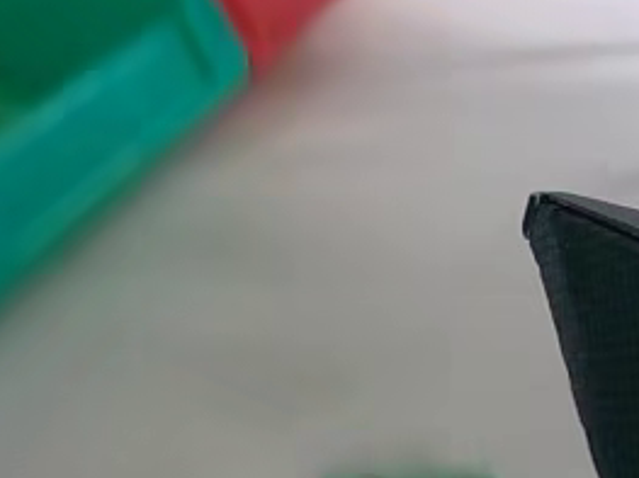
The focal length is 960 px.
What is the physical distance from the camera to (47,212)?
0.207 meters

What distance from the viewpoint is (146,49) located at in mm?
244

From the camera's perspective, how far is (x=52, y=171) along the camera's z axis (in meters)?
0.210

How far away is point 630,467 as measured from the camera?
0.091 metres

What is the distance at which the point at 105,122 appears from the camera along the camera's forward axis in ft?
0.746

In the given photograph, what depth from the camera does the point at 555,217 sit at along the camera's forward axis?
0.345 feet

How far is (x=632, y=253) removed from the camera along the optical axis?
0.090 m

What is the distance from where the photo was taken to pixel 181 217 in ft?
0.864
